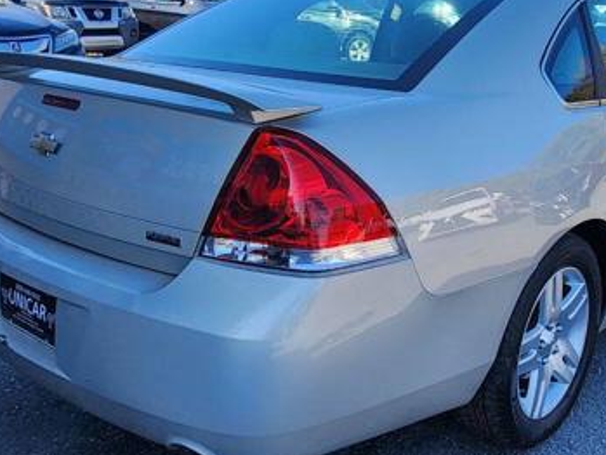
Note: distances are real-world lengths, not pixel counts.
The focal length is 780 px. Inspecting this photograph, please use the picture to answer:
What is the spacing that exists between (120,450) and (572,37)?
1.99 metres

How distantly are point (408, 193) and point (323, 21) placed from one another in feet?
3.68

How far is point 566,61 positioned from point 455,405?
117 centimetres

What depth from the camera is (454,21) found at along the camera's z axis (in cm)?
240

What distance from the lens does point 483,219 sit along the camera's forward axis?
6.52ft

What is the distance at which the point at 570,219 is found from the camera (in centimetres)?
229

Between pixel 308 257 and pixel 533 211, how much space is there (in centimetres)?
78

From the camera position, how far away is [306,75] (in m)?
2.36

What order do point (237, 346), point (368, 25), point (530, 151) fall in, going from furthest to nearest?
1. point (368, 25)
2. point (530, 151)
3. point (237, 346)

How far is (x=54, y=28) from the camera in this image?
25.4ft

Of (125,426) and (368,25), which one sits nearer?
(125,426)

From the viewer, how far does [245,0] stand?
123 inches

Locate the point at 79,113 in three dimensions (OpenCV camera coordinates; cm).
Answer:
(-57, -29, 208)

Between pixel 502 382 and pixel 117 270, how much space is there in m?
1.13

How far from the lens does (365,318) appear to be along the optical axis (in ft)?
5.77

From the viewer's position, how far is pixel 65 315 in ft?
6.48

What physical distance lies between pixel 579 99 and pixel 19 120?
5.56 feet

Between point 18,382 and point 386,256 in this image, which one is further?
point 18,382

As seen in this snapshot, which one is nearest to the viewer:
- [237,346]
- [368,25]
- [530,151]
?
[237,346]

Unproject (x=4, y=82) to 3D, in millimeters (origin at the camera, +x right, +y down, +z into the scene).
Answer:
(-887, -433, 2436)

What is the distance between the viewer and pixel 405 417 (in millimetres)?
1995

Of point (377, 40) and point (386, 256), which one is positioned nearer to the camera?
point (386, 256)

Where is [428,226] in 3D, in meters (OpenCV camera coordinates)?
(0.30, 0.00, 1.85)
